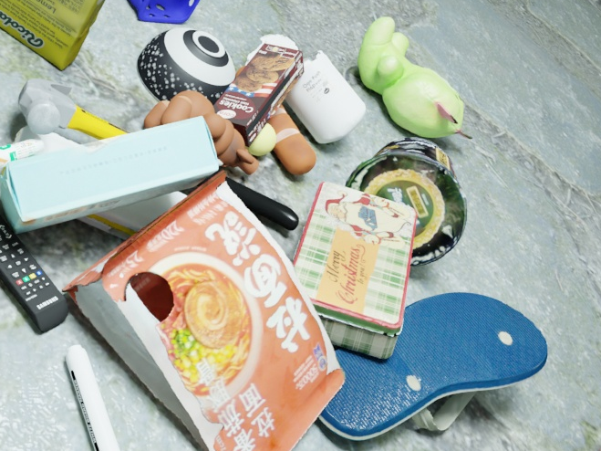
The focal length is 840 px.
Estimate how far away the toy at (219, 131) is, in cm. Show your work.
Edge pixels: (148, 112), (258, 166)
True span ≈ 13.1 cm
Apparent span = √((258 - 148)² + (166 - 112)²) = 123 px
Distance = focal length · true span / apparent span = 840 · 13.1 / 123 = 89.5 cm
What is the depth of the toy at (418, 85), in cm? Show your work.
Edge pixels: (370, 24), (467, 136)
True span ≈ 21.6 cm
Apparent span = √((467 - 370)² + (136 - 24)²) = 148 px
Distance = focal length · true span / apparent span = 840 · 21.6 / 148 = 122.6 cm
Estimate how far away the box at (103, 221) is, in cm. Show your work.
Edge pixels: (14, 137), (155, 219)
True span ≈ 15.1 cm
Apparent span = √((155 - 14)² + (219 - 137)²) = 163 px
Distance = focal length · true span / apparent span = 840 · 15.1 / 163 = 77.8 cm
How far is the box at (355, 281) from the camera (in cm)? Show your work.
Edge pixels: (376, 195), (334, 344)
True span ≈ 15.7 cm
Apparent span = √((376 - 334)² + (344 - 195)²) = 155 px
Distance = focal length · true span / apparent span = 840 · 15.7 / 155 = 85.1 cm
